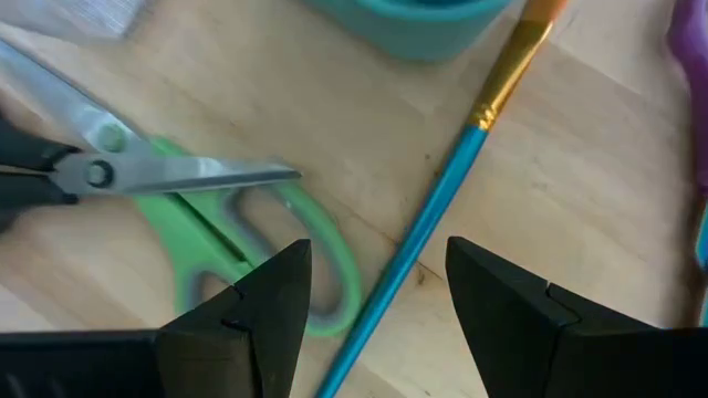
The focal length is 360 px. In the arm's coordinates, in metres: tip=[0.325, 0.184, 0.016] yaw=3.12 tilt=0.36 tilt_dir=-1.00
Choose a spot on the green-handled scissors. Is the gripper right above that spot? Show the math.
Green-handled scissors: at (204, 236)
Spot straight below the gripper: (394, 242)
Error right in the image ≈ -0.070 m
Error up in the image ≈ 0.001 m
Image right, in the arm's axes = (cos(yaw), sin(yaw)) = (cos(3.12), sin(3.12)) = (-1.000, 0.022)
Image up, in the arm's axes = (-sin(yaw), cos(yaw)) = (-0.022, -1.000)
Move = error right * image right + error up * image up = -0.070 * (-1.000, 0.022) + 0.001 * (-0.022, -1.000) = (0.070, -0.003) m
Goal = tip + move = (0.325, 0.184) + (0.070, -0.003) = (0.395, 0.181) m
Distance to move = sqrt(0.070^2 + (-0.003)^2) = 0.070 m
Lined up (within 0.02 m)? 0.070 >= 0.02, so no
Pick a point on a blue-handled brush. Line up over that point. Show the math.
Blue-handled brush: at (444, 199)
Spot straight below the gripper: (394, 242)
Error right in the image ≈ 0.018 m
Error up in the image ≈ 0.016 m
Image right, in the arm's axes = (cos(yaw), sin(yaw)) = (cos(3.12), sin(3.12)) = (-1.000, 0.022)
Image up, in the arm's axes = (-sin(yaw), cos(yaw)) = (-0.022, -1.000)
Move = error right * image right + error up * image up = 0.018 * (-1.000, 0.022) + 0.016 * (-0.022, -1.000) = (-0.018, -0.016) m
Goal = tip + move = (0.325, 0.184) + (-0.018, -0.016) = (0.307, 0.168) m
Distance to move = sqrt((-0.018)^2 + (-0.016)^2) = 0.024 m
Lined up to begin with (within 0.02 m)? 0.024 >= 0.02, so no
